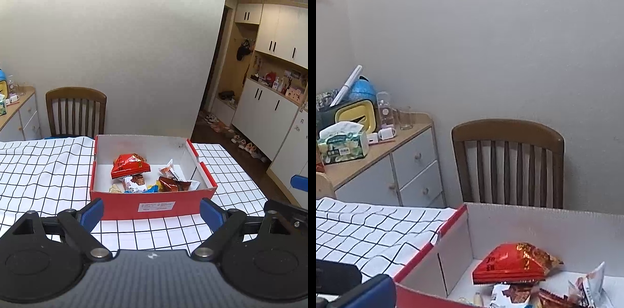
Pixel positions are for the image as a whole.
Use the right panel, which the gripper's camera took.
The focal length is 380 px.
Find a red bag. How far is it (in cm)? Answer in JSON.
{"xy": [515, 263], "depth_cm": 49.8}
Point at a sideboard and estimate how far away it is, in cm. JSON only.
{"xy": [375, 169], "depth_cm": 104.6}
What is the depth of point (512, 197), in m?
1.396
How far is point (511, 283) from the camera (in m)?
0.498
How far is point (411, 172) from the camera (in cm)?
124.2
